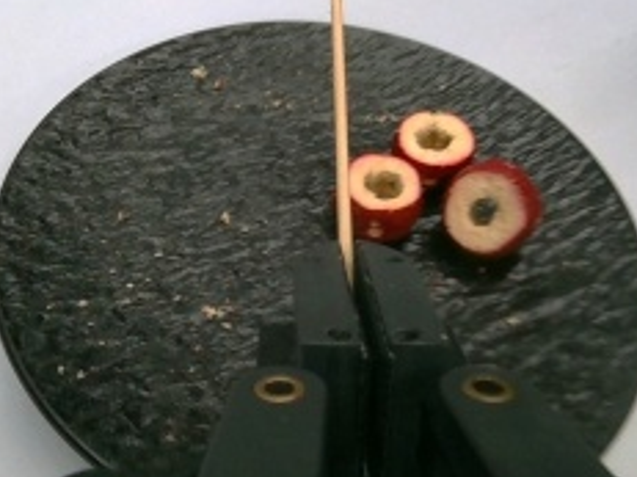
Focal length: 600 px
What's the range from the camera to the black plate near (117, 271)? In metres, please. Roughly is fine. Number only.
0.18
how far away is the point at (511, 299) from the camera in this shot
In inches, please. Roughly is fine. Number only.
8
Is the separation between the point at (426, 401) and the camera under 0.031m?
nope
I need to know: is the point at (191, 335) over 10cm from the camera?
yep
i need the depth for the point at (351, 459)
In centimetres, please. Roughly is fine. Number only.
8
